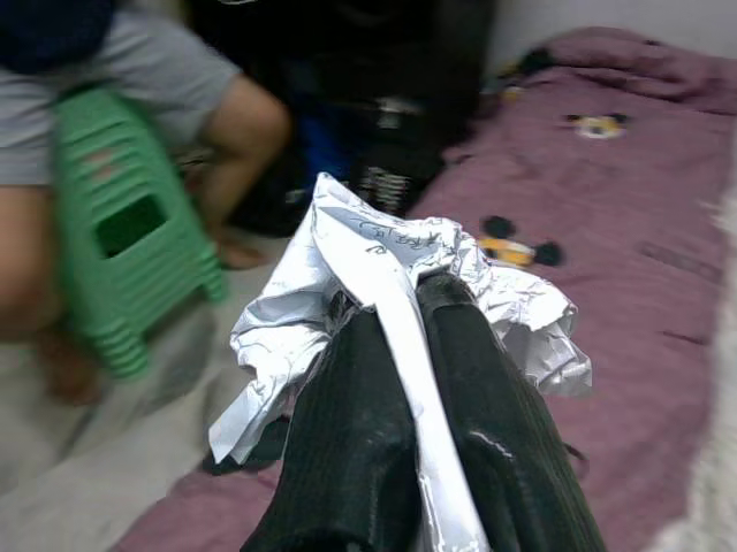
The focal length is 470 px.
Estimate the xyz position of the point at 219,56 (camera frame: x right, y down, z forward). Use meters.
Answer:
(-0.281, -0.412, 0.893)

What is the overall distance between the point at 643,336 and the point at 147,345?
3.155 feet

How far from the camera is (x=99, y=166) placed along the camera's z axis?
846 mm

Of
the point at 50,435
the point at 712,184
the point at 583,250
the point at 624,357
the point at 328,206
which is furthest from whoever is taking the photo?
the point at 50,435

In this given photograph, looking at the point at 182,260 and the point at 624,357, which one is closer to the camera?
the point at 624,357

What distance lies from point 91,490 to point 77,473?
4.7cm

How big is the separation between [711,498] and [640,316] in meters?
0.201

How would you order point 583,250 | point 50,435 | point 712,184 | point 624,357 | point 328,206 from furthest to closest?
1. point 50,435
2. point 712,184
3. point 583,250
4. point 624,357
5. point 328,206

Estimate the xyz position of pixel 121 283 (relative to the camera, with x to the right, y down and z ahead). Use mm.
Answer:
(-481, 21, 921)

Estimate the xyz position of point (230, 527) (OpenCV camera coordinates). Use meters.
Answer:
(-0.105, 0.197, 0.363)

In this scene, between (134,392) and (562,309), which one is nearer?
(562,309)

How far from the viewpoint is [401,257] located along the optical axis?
9.8 centimetres

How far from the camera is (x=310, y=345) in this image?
0.096 m

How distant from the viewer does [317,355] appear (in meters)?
0.094

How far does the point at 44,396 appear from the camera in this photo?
965mm

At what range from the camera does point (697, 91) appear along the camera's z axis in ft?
3.063

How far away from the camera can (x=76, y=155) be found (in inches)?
32.17

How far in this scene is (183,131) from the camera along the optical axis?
90.3 cm

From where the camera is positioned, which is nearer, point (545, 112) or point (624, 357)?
point (624, 357)

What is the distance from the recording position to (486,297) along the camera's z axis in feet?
0.342

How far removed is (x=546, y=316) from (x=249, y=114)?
0.903 metres

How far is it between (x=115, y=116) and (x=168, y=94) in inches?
4.00

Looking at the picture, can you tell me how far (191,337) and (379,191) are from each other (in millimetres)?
537
